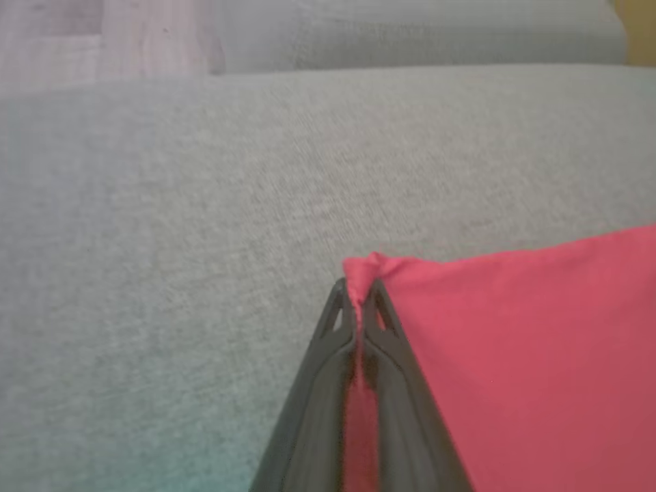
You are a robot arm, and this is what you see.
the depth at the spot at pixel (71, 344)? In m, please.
About 0.10 m from the camera.
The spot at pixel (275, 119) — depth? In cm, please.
I'd estimate 17 cm.
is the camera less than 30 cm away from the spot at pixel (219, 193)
Yes
